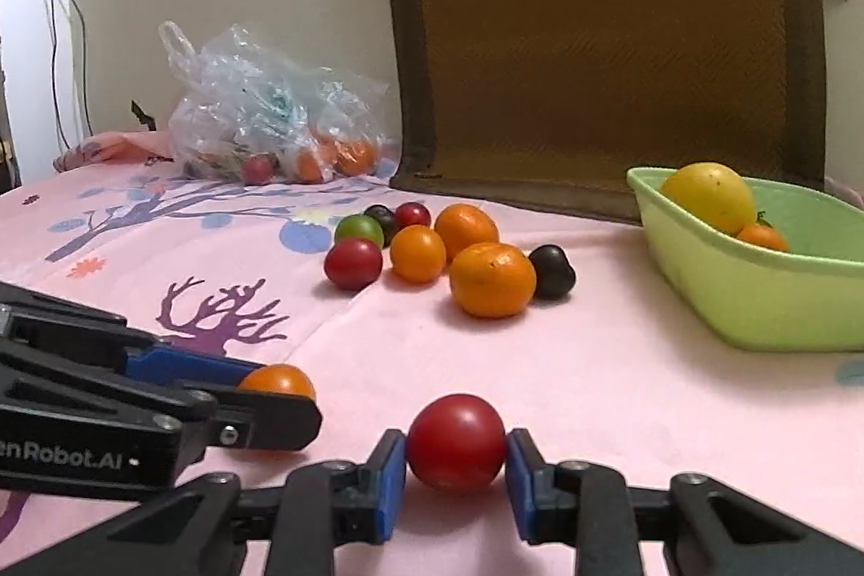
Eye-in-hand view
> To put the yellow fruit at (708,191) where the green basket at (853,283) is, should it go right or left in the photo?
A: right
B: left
A: right
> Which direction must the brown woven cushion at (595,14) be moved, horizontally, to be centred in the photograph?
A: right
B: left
B: left
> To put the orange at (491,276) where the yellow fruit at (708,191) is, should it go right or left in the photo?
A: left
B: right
B: right
